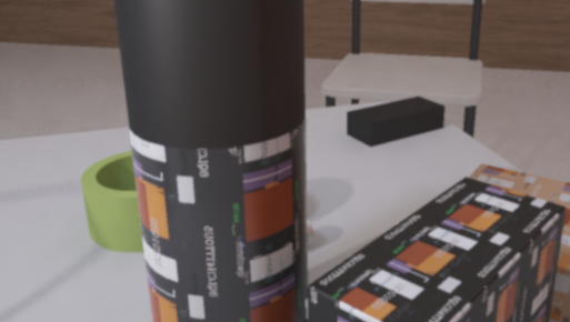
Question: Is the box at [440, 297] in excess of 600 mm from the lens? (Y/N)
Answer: N

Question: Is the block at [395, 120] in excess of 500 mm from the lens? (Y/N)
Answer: Y

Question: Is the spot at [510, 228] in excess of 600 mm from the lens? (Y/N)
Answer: N

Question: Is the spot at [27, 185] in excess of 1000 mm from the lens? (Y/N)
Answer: N

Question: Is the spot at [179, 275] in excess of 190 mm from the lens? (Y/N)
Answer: Y

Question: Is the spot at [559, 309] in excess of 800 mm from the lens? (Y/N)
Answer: N

